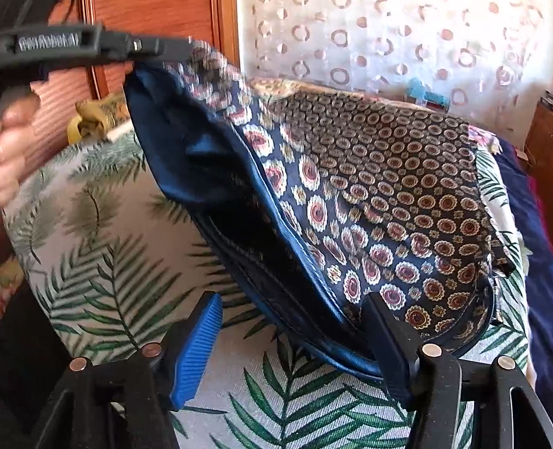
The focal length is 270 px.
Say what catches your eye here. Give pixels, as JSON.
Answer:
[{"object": "wooden wardrobe", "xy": [153, 2]}]

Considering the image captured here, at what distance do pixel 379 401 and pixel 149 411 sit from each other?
10.3cm

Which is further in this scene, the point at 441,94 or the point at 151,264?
the point at 441,94

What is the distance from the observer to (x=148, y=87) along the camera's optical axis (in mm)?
135

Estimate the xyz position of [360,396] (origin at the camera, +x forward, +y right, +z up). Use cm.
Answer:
(10.6, 3.8, -8.1)

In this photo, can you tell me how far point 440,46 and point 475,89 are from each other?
0.382 meters

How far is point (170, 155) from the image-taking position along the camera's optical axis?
0.139 meters

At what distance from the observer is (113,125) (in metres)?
0.360

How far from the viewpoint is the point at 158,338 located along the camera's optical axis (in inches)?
5.54

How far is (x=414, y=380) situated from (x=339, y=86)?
214.7cm

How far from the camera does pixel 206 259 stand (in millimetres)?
181

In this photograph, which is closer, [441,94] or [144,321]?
[144,321]

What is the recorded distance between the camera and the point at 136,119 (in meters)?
0.141

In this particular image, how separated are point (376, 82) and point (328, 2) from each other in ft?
2.328

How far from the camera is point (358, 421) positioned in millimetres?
97

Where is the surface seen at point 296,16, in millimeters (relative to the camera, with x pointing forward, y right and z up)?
(1623, 120, 1567)

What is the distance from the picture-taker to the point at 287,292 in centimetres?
11.9

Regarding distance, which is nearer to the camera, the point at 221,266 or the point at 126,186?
the point at 221,266
